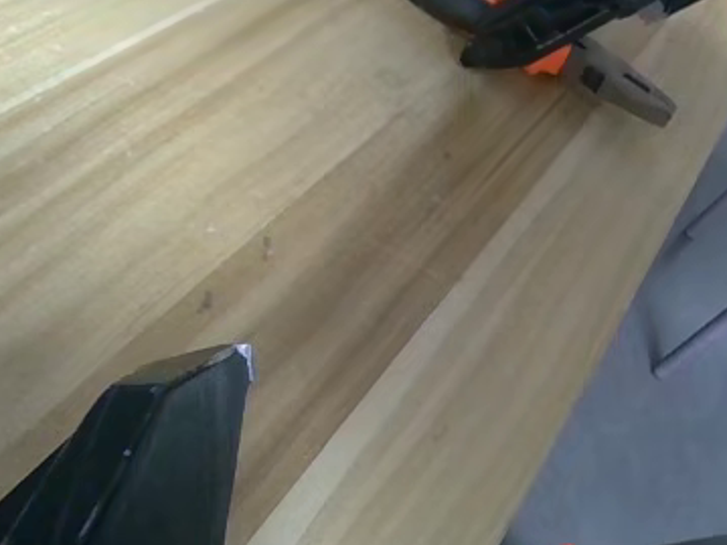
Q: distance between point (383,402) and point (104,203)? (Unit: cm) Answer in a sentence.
The distance of point (383,402) from point (104,203) is about 10.3 centimetres.

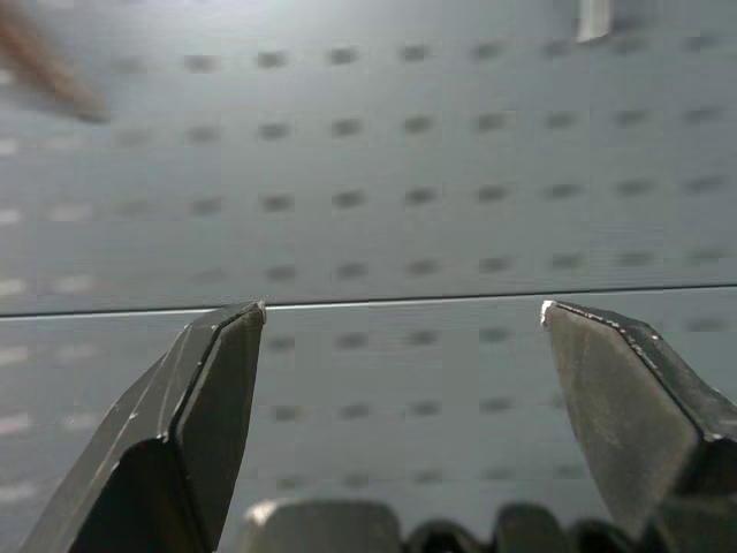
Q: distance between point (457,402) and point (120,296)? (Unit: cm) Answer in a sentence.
The distance of point (457,402) from point (120,296) is about 16.2 centimetres.

